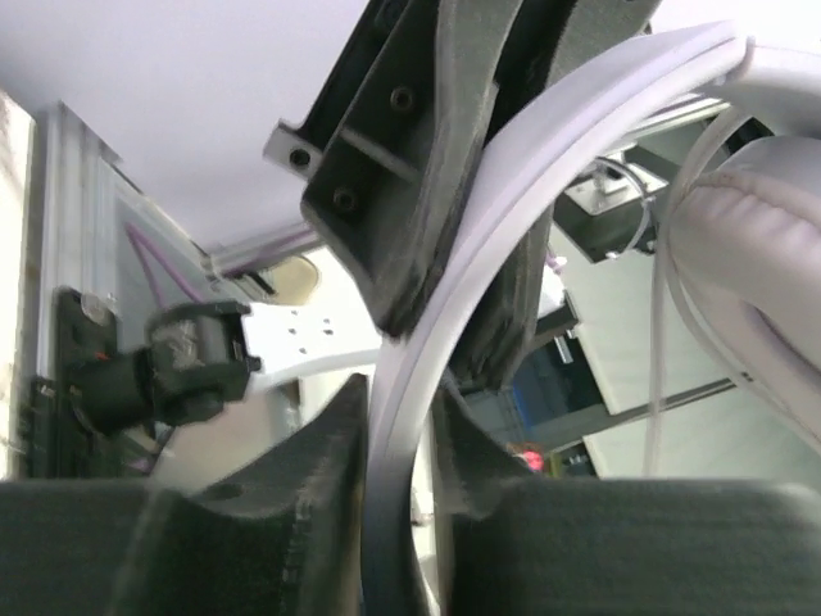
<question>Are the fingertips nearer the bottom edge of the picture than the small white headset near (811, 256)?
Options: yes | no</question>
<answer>yes</answer>
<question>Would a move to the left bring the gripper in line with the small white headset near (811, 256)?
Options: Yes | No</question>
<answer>No</answer>
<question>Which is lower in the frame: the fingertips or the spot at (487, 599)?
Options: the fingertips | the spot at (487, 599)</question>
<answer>the spot at (487, 599)</answer>
